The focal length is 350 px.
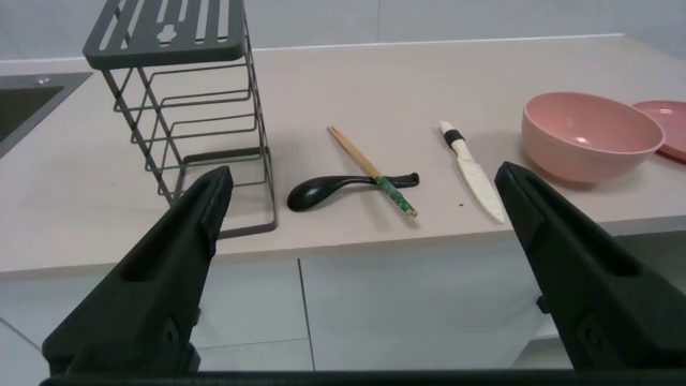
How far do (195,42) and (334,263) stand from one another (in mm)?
252

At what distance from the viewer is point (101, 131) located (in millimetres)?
542

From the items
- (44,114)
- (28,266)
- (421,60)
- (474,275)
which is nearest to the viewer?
(28,266)

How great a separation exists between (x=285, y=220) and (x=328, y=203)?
0.054 metres

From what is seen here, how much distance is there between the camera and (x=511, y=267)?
439 mm

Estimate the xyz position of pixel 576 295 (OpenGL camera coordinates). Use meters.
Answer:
(0.059, -0.024, -0.086)

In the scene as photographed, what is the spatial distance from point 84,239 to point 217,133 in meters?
0.222

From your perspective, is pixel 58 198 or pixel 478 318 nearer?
pixel 58 198

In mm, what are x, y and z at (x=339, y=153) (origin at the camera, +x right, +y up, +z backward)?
(-3, 61, -486)

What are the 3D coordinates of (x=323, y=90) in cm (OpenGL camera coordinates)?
(-3.3, 19.5, -63.5)

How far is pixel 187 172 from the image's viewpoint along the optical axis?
0.454 metres

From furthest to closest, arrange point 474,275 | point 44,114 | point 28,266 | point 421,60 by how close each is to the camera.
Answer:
1. point 421,60
2. point 44,114
3. point 474,275
4. point 28,266

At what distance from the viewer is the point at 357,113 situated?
0.572 meters

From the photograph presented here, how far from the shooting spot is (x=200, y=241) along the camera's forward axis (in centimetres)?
10.3

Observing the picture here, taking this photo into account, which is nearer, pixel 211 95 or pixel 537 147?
pixel 537 147

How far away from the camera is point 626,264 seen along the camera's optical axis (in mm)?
81

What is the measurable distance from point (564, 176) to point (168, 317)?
452 mm

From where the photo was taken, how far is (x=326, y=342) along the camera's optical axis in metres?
0.535

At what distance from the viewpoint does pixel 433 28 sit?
2.639ft

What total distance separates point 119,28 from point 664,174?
0.626 metres

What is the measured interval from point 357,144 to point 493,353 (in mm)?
471

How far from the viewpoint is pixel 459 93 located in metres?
0.620

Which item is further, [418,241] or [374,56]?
[374,56]
